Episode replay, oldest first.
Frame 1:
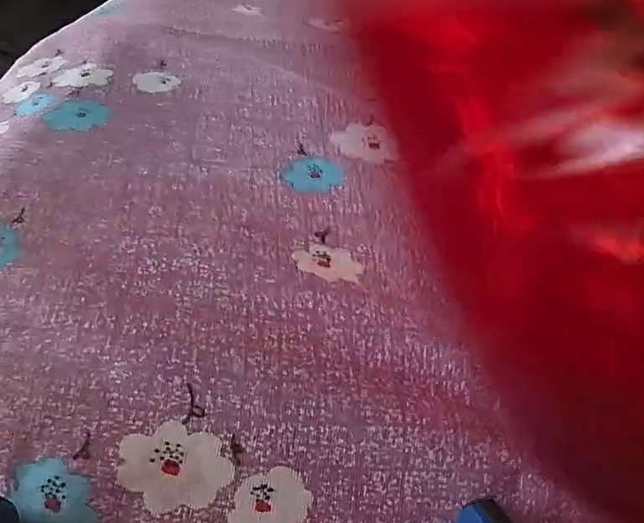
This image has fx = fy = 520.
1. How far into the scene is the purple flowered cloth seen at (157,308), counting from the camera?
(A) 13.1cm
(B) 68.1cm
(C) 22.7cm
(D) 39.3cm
A
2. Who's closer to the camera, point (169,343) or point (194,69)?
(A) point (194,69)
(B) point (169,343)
B
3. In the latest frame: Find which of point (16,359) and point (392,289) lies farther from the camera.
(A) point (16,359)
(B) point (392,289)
B
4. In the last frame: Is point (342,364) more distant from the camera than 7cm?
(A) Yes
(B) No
A
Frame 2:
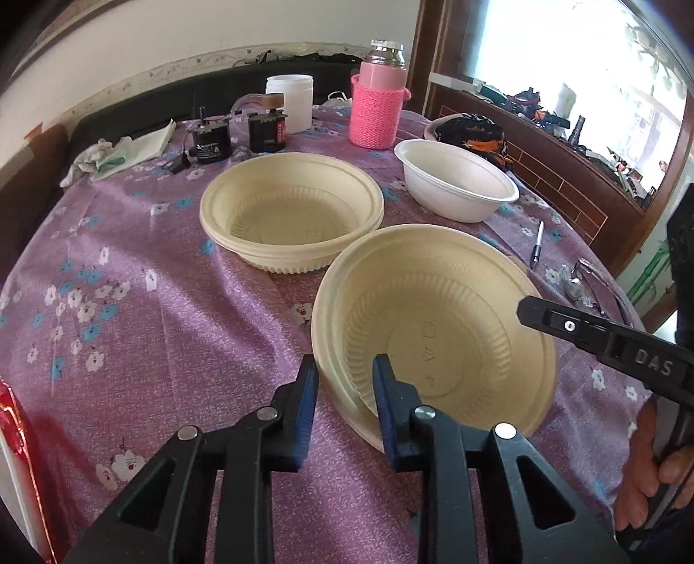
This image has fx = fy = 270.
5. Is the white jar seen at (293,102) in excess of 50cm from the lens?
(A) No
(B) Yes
A
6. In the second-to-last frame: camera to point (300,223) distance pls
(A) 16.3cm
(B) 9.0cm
A
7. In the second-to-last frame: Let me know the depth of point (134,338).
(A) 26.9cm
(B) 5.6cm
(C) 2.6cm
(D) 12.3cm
D
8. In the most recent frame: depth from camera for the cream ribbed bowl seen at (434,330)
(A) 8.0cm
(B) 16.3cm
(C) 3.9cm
B
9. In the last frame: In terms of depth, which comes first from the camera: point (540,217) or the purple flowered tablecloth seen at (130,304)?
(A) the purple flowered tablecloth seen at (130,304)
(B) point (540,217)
A
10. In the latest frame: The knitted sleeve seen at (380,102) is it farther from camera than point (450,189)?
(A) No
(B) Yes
B
